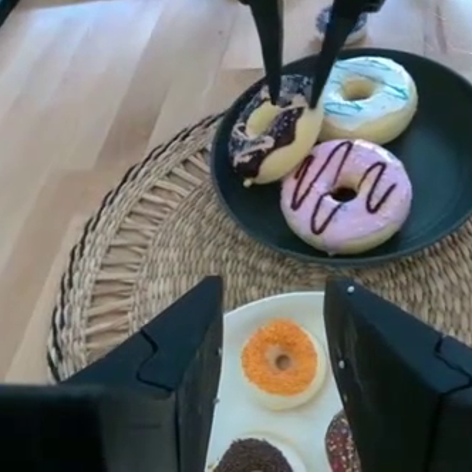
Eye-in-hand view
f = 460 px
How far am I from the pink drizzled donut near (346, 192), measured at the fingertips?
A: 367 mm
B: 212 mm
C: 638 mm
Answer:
B
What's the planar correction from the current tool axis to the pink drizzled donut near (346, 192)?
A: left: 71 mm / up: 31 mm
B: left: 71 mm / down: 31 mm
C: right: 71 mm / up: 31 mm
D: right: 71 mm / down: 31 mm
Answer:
D
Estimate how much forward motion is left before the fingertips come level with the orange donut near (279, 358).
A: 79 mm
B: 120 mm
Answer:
B
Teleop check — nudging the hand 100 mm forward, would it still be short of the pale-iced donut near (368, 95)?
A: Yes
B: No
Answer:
A
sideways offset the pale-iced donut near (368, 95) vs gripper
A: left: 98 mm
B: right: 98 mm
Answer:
B
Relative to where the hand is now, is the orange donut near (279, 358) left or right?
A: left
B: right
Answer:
B
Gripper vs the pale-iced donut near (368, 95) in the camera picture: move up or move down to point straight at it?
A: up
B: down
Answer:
A
